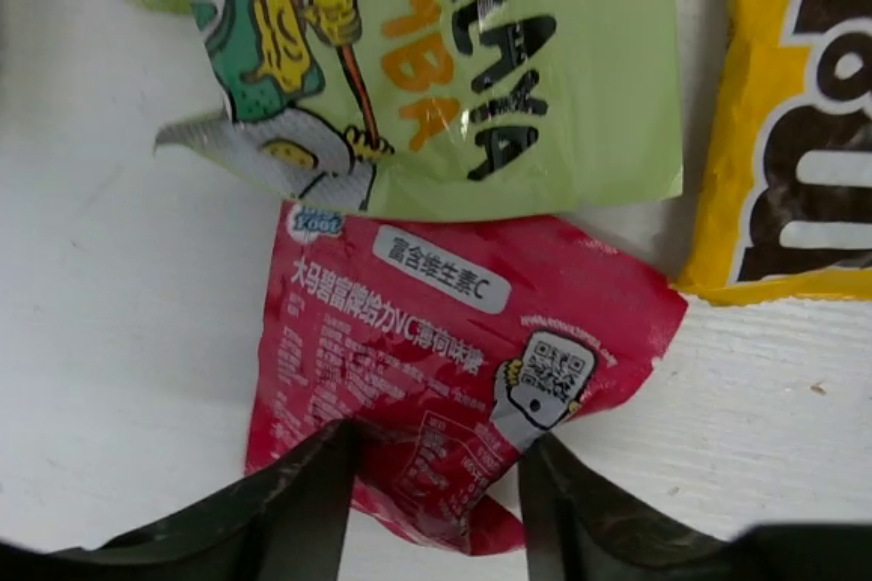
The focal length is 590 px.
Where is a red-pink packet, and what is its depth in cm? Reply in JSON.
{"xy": [461, 339], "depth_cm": 11.9}
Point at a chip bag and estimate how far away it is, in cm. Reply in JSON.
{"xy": [384, 109], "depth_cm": 9.9}
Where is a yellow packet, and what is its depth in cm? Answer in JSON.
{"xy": [823, 196], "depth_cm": 9.7}
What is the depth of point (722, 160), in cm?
10.2
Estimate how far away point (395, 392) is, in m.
0.13
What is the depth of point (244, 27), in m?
0.10
